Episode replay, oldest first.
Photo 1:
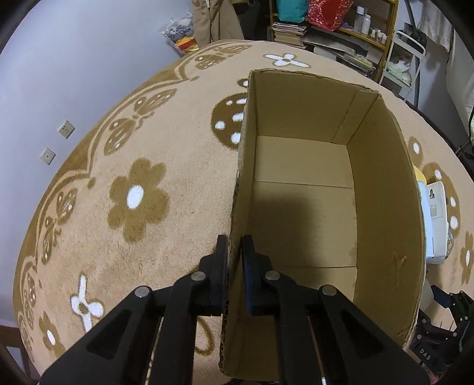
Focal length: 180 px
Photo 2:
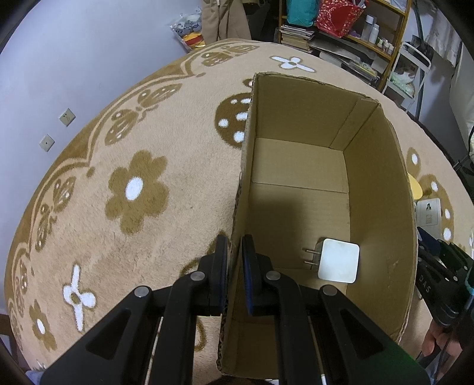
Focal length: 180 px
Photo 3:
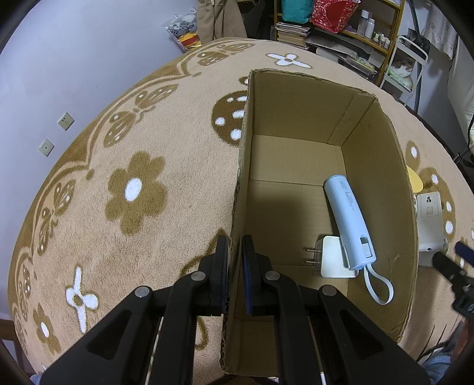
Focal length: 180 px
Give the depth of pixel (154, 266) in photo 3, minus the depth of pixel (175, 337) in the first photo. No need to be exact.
148 mm
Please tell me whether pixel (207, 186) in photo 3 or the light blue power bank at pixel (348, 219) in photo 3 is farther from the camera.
pixel (207, 186) in photo 3
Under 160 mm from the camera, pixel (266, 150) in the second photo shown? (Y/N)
N
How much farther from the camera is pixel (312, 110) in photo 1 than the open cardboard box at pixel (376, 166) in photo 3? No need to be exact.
30 mm
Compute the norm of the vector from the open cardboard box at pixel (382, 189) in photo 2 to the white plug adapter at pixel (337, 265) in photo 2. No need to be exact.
91 mm
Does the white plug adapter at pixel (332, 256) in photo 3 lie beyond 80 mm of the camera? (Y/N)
Y
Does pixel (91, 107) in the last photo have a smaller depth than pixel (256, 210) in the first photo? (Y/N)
N
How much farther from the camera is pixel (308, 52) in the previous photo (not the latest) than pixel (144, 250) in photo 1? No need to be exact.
566 mm
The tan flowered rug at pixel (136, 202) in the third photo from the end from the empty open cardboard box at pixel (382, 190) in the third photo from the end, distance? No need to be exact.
301 mm
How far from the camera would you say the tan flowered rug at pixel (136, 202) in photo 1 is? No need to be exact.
233 mm
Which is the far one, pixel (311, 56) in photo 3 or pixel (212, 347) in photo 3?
pixel (311, 56) in photo 3
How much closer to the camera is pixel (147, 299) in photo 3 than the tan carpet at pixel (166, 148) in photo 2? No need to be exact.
197 mm
